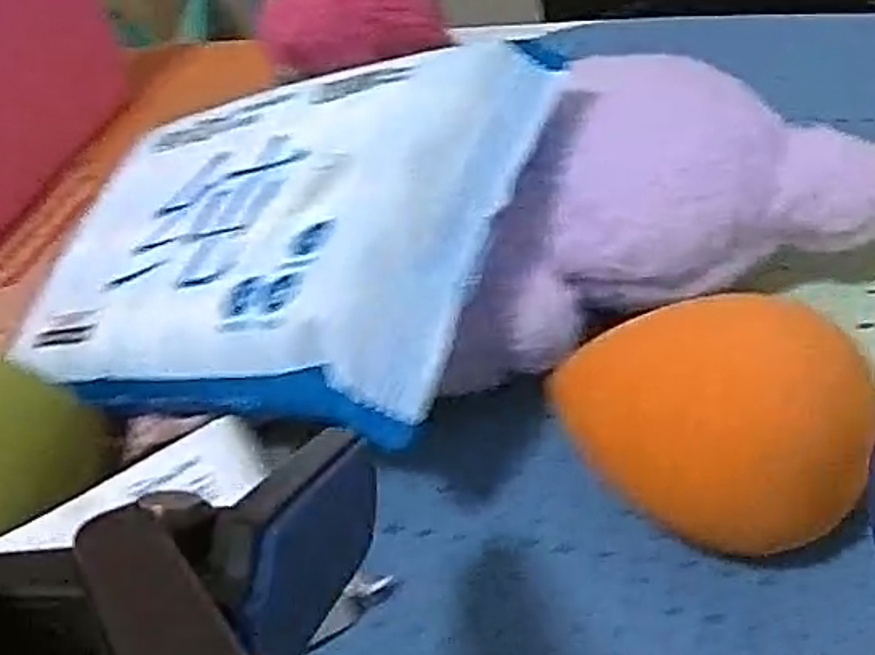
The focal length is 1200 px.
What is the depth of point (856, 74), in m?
0.309
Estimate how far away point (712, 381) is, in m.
0.170
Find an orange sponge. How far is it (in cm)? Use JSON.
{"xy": [718, 412], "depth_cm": 16.8}
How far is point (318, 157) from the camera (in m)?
0.217
